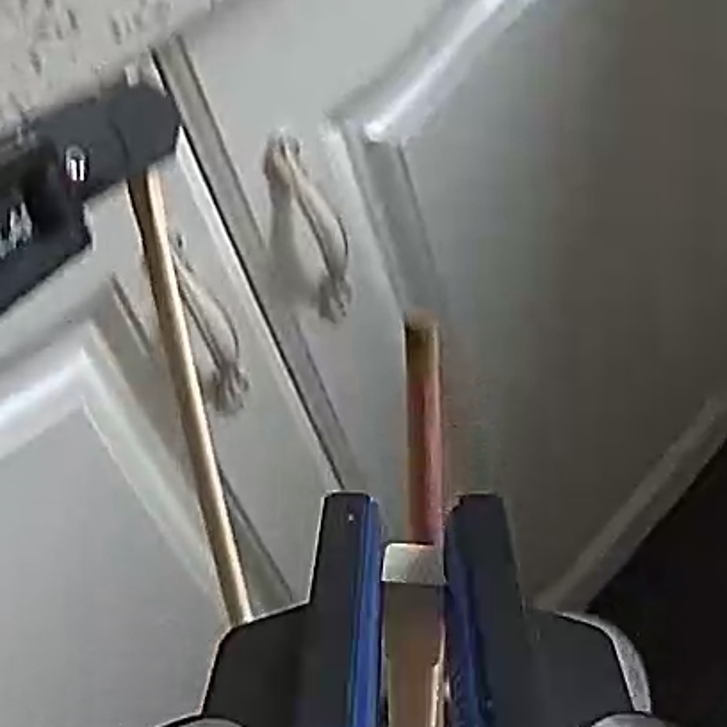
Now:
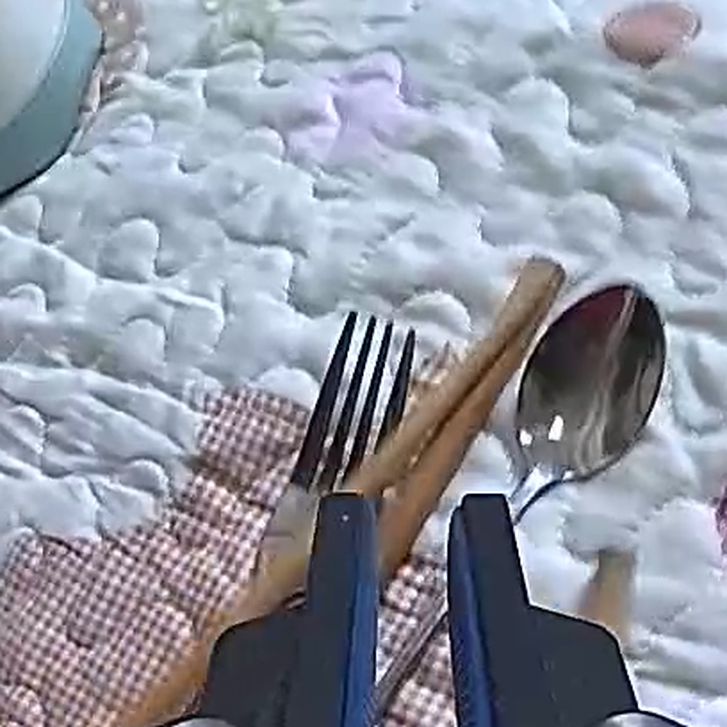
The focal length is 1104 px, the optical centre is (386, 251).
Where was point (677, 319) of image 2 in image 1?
out of view
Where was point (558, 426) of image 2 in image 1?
out of view
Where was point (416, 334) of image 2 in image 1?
out of view
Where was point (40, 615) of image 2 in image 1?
out of view
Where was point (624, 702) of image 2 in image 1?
on the gripper
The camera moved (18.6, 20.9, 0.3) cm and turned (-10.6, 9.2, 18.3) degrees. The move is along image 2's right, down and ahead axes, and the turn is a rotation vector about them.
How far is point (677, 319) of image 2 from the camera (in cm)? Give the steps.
In image 1: out of view, so can't triangulate
Estimated depth ≈ 23.6 cm
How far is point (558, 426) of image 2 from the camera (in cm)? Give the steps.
In image 1: out of view, so can't triangulate
Estimated depth ≈ 22.6 cm
